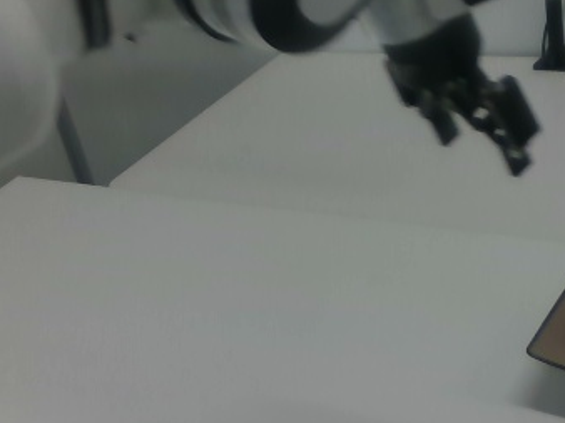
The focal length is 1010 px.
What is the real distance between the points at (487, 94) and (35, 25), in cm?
35.5
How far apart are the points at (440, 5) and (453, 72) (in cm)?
6.6
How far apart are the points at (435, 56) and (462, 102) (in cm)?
6.1
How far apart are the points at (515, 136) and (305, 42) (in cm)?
21.1
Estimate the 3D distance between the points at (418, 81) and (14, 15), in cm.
33.8
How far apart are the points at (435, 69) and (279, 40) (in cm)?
16.0
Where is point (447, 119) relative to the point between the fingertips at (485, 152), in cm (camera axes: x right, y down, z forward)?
-3.2, -3.2, 1.7
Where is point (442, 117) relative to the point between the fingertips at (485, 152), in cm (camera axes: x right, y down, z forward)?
-3.7, -3.3, 1.2
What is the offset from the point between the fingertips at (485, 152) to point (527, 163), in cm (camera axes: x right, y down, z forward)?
2.9, 1.4, -4.6
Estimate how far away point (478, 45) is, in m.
0.799
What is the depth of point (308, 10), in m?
0.657
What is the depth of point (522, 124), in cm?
83.1
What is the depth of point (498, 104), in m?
0.784
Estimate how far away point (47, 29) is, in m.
0.644
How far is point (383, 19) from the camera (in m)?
0.745
